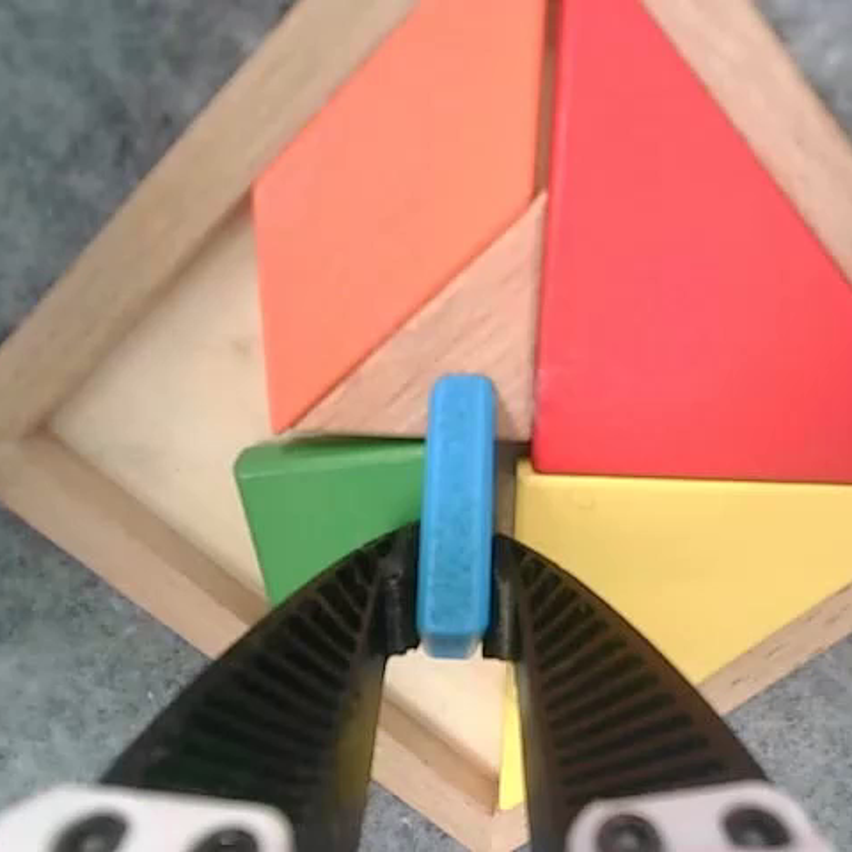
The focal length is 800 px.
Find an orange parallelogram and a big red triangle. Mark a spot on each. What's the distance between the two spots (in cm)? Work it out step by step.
Orange parallelogram: at (396, 197), depth ≈ 10.2 cm
Big red triangle: at (686, 302), depth ≈ 10.7 cm
Difference in the image plane ≈ 4.0 cm
Depth difference = 10.7 − 10.2 = 0.5 cm
Total distance = √(difference in the image plane² + depth difference²) = √(4.0² + 0.5²) = 4.0 cm
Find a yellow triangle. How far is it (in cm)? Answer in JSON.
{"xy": [705, 567], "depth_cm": 12.3}
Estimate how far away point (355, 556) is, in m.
0.11
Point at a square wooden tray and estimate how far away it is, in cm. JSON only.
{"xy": [174, 213], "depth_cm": 10.5}
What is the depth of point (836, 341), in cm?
10.9
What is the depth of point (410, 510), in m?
0.12
